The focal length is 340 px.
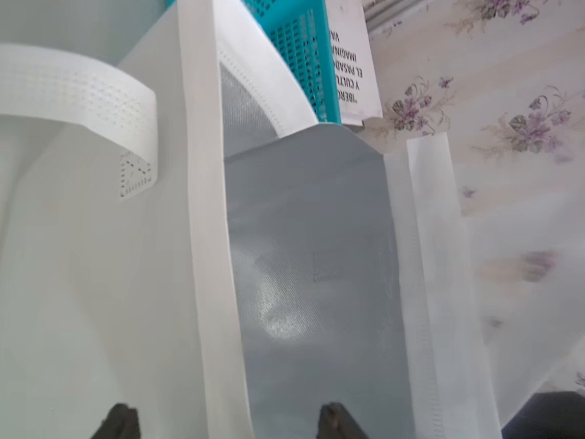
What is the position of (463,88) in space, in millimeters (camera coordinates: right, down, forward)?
(323, -239, 745)

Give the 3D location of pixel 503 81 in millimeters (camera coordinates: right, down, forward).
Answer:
(372, -234, 709)

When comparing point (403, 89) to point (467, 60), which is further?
point (403, 89)

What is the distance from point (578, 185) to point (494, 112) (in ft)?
0.568

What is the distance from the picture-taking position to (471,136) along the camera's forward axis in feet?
2.428

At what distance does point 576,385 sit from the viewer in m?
0.668

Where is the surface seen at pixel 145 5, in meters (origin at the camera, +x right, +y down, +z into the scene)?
(-0.187, -0.252, 0.410)

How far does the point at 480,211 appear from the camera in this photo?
0.740 m

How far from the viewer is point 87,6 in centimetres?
35.0

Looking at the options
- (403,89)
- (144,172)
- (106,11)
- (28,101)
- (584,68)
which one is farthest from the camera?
(403,89)

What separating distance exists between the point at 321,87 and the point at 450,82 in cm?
34.6

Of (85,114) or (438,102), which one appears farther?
(438,102)

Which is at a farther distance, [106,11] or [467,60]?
[467,60]

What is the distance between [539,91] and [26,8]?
0.774 m

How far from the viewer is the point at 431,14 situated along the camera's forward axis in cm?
76.9

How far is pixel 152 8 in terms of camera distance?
41.8cm

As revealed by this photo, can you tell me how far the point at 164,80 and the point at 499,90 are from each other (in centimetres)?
74.8

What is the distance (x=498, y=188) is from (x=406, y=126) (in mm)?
210

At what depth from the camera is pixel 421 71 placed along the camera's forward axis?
787 millimetres

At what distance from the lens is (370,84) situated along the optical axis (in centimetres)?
68.9

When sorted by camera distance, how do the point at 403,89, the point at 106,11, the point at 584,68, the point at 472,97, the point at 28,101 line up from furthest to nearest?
the point at 403,89 → the point at 472,97 → the point at 584,68 → the point at 106,11 → the point at 28,101

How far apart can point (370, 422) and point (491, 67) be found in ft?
2.320

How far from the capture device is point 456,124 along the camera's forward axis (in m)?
0.755
